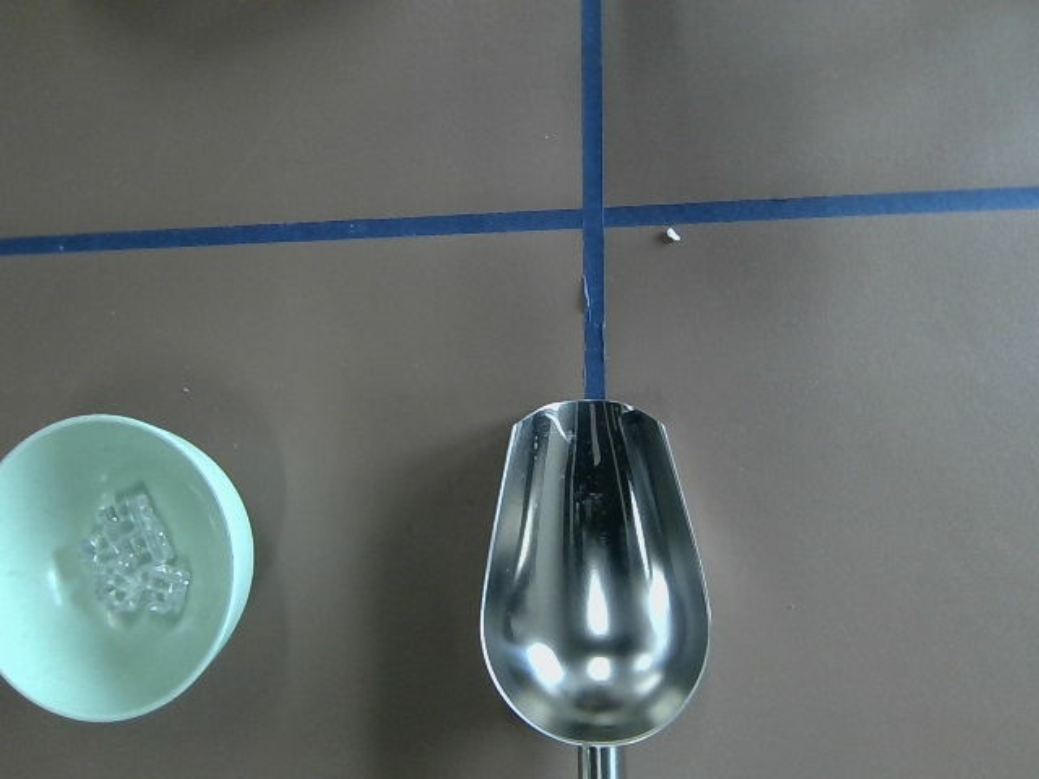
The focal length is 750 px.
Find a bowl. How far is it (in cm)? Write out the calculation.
Position in the image: (43, 648)
Opposite edges: (127, 417), (127, 719)
Span in pixels = 719 − 417 = 302 px
Real span ≈ 13.4 cm
Depth = focal length × real span ÷ span in pixels = 750 × 13.4 ÷ 302 = 33.3 cm
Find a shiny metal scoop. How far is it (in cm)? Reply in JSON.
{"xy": [593, 601], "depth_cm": 32.9}
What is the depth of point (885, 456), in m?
0.34
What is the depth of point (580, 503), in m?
0.34
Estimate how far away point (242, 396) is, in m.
0.39
